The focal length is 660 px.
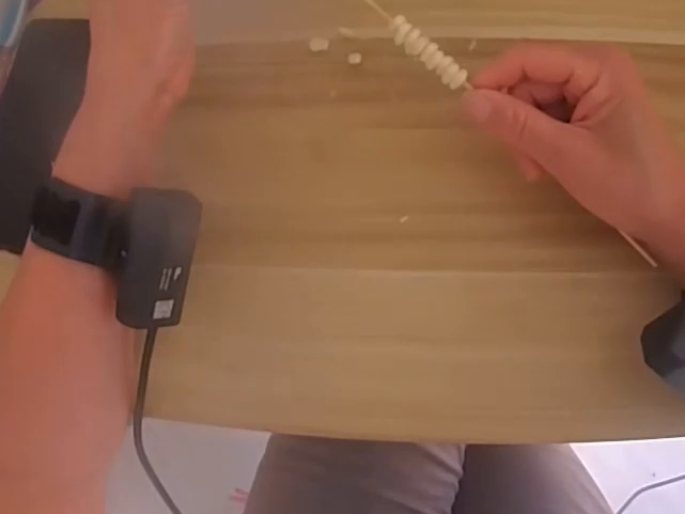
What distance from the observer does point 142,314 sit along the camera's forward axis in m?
0.32

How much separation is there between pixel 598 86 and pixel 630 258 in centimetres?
10.4

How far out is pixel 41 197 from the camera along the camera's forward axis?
309mm

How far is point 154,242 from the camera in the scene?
306 mm

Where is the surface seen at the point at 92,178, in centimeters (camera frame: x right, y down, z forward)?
(-12.6, -3.8, 31.2)

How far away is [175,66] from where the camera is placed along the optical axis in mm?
321

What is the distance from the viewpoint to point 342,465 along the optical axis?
0.44 metres

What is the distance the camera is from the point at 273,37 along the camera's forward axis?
38.7cm

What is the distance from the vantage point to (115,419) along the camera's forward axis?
33.5cm

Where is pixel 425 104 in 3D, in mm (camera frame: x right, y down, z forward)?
(48, -87, 367)

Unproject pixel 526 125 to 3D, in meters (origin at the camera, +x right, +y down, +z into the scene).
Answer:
(0.086, -0.059, 0.293)

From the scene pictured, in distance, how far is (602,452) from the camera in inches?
42.34

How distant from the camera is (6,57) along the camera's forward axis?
1.379ft
